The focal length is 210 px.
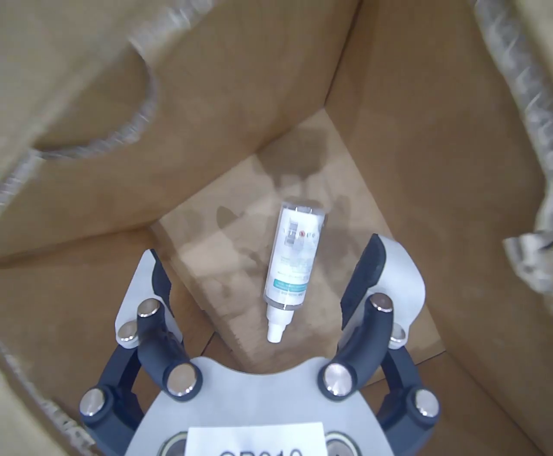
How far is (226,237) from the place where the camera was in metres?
0.232

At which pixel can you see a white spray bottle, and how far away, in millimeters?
(293,254), 184 millimeters

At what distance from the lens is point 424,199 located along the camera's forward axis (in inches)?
4.94

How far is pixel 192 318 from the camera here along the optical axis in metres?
0.228

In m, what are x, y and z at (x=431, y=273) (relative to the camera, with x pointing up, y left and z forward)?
(-0.038, -0.133, 0.170)

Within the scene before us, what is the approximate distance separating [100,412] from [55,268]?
0.117m

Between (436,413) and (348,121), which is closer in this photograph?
(436,413)

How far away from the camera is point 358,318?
0.073m

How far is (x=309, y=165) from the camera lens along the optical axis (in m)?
0.209

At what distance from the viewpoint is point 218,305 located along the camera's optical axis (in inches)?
9.71

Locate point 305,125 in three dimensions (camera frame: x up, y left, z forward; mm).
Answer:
(99, -33, 202)

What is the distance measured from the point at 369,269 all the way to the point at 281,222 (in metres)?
0.112

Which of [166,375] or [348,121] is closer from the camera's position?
[166,375]

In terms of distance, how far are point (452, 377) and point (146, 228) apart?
361 millimetres

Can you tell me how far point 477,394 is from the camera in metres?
0.177

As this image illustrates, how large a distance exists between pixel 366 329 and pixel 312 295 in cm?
17.0

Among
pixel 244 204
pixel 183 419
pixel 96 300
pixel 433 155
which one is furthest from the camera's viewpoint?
pixel 244 204

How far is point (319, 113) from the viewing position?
19.8cm
